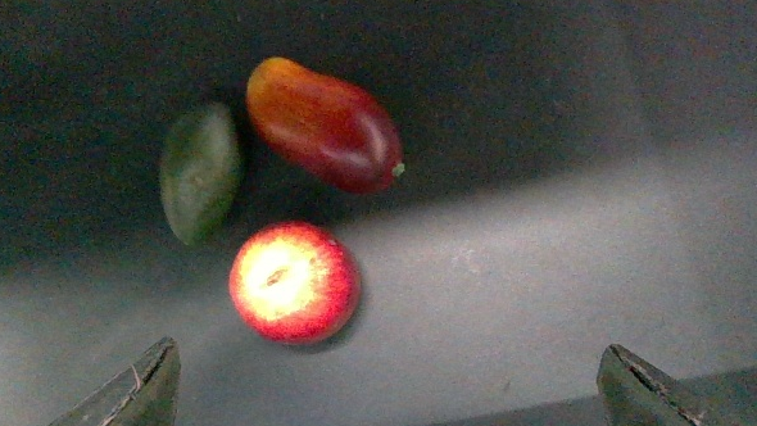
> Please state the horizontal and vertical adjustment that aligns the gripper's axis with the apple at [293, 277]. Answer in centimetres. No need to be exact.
4 left and 9 down
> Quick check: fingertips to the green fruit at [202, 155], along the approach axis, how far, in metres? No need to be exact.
0.24
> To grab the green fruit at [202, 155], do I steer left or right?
left
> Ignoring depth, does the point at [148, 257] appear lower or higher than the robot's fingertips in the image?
higher
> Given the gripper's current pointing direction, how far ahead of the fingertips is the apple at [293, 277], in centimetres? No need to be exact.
17
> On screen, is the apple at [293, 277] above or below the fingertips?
above
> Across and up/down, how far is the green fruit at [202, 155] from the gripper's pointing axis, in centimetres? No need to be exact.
10 left and 5 down
